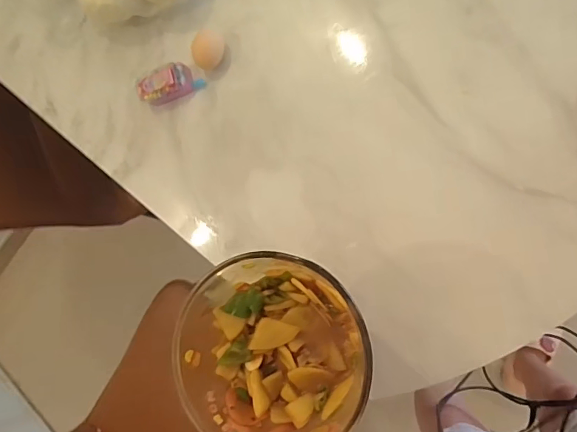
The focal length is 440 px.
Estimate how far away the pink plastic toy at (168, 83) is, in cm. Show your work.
Edge pixels: (138, 94), (192, 74)
True span ≈ 8.3 cm
Span in the image = √((192 - 138)² + (94 - 74)²) = 58 px
Distance from the camera = focal length · true span / span in the image = 440 · 8.3 / 58 = 63.0 cm
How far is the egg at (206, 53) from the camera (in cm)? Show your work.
Edge pixels: (207, 29), (208, 71)
True span ≈ 5.9 cm
Span in the image = √((208 - 207)² + (71 - 29)²) = 42 px
Distance from the camera = focal length · true span / span in the image = 440 · 5.9 / 42 = 61.8 cm
